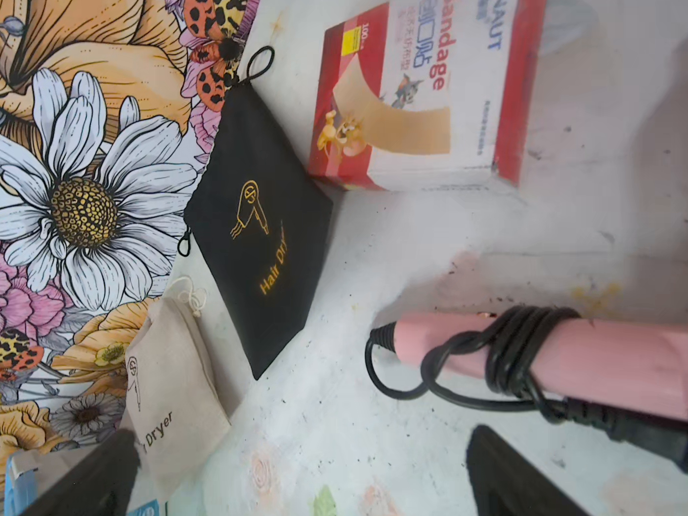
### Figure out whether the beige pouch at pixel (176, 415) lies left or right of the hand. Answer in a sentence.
Aligning the TCP with the beige pouch at pixel (176, 415) requires a shift to the left.

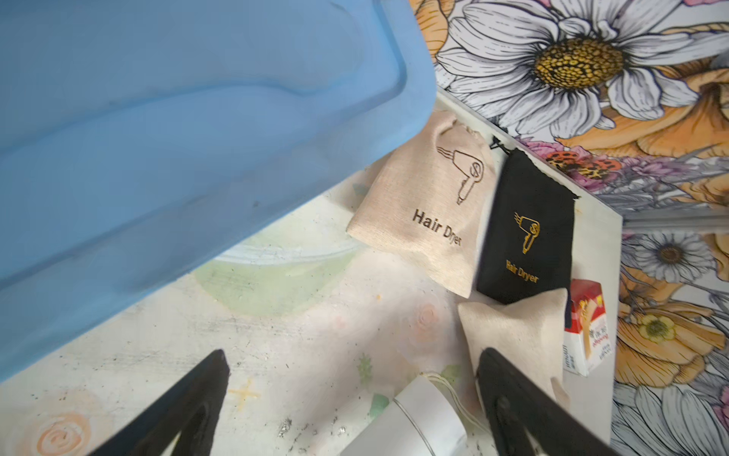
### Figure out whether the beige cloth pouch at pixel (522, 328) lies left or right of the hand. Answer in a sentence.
Aligning the TCP with the beige cloth pouch at pixel (522, 328) requires a shift to the right.

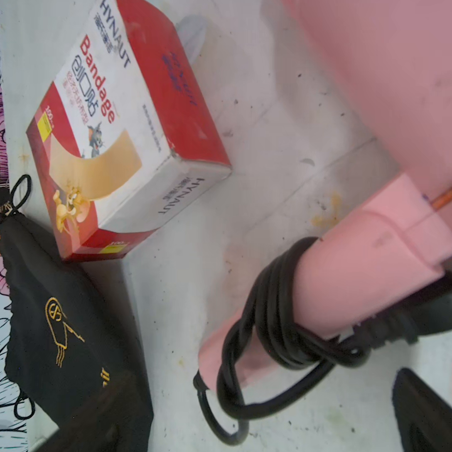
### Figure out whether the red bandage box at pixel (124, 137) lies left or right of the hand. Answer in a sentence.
Aligning the TCP with the red bandage box at pixel (124, 137) requires a shift to the left.

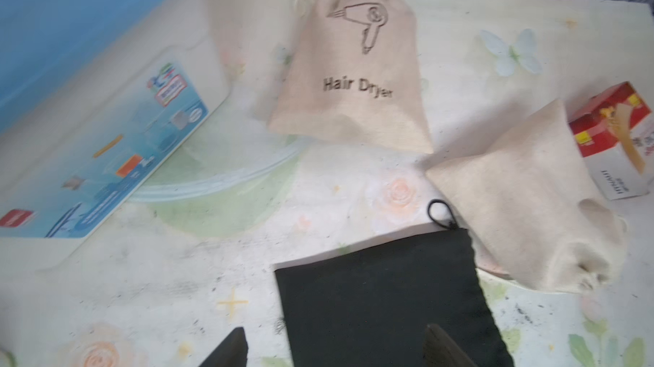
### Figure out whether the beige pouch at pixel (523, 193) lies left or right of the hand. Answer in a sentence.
Aligning the TCP with the beige pouch at pixel (523, 193) requires a shift to the right.

